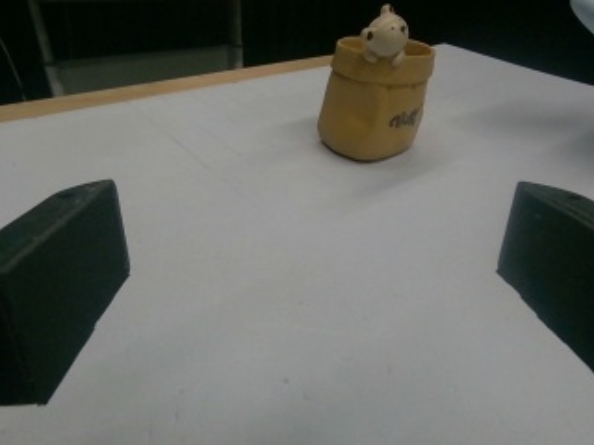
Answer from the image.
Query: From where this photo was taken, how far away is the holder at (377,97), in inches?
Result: 11.1 inches
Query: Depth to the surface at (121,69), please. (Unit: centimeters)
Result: 159.4 centimeters
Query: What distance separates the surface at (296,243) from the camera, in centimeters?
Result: 22.8 centimeters
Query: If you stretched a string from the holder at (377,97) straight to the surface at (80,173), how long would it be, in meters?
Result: 0.212 meters
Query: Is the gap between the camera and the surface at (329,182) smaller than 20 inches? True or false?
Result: True
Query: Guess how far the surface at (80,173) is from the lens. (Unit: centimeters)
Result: 27.4 centimeters
